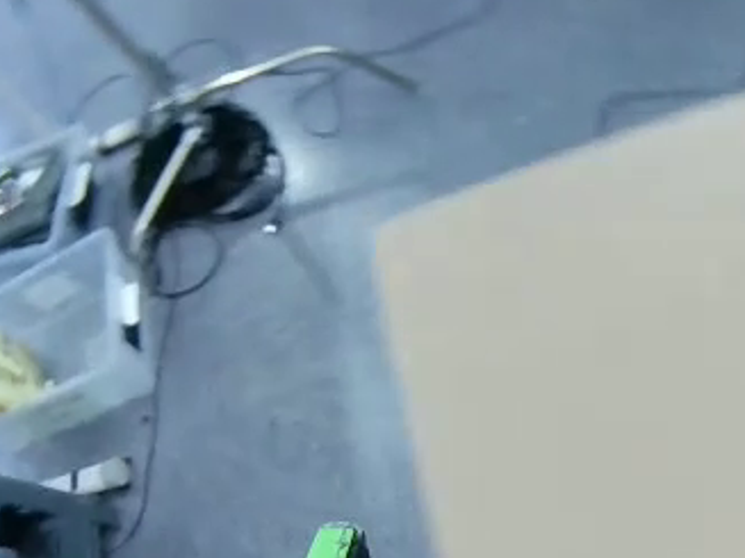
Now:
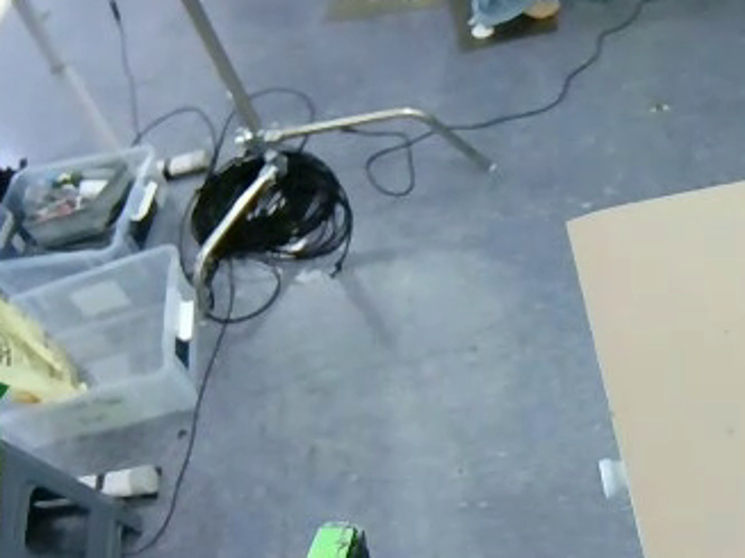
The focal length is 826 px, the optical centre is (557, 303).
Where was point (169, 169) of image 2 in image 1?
[104, 143]
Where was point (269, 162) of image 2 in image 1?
[190, 125]
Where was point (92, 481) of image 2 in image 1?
[66, 482]
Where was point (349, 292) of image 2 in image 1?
[290, 248]
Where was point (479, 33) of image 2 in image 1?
out of view
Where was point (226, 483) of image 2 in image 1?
[193, 466]
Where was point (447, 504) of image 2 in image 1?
[407, 462]
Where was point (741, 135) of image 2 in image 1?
[683, 18]
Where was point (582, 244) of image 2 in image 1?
[384, 259]
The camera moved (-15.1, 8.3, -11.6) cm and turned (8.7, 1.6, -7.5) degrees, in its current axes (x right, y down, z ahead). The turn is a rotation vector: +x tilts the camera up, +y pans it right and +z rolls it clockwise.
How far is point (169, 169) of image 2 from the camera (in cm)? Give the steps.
Match in image 1: (104, 143)
Lens distortion: too large to triangulate
Depth by eye ≈ 213.2 cm
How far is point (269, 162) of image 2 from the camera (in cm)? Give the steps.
Match in image 1: (190, 125)
Lens distortion: too large to triangulate
Depth by eye ≈ 189.1 cm
